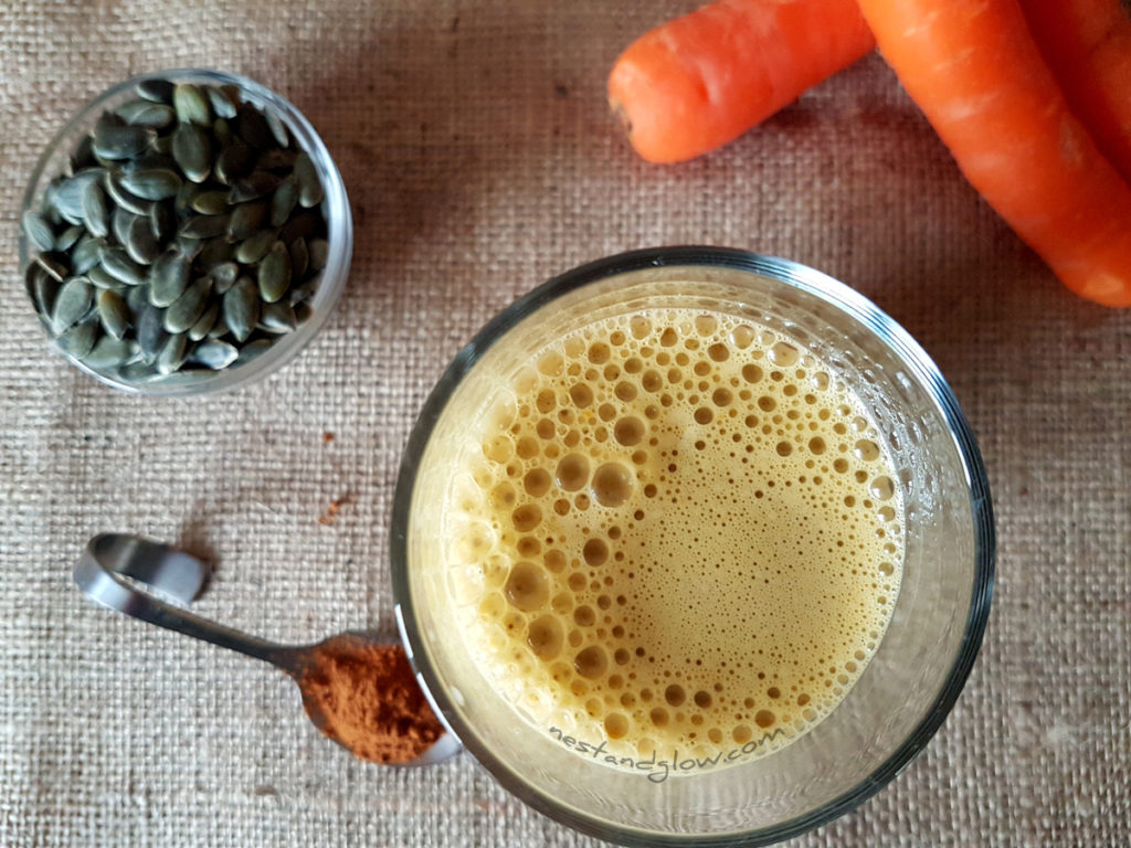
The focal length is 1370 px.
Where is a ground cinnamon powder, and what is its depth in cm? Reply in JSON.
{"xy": [371, 700], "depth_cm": 26.0}
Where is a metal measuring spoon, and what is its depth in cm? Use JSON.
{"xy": [180, 583], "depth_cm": 26.9}
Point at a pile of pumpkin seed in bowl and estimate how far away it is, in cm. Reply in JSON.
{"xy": [178, 235], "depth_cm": 25.7}
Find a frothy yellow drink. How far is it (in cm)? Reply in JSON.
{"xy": [670, 534], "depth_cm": 23.3}
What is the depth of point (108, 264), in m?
0.257
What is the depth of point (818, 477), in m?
0.235
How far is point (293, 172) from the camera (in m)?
0.263
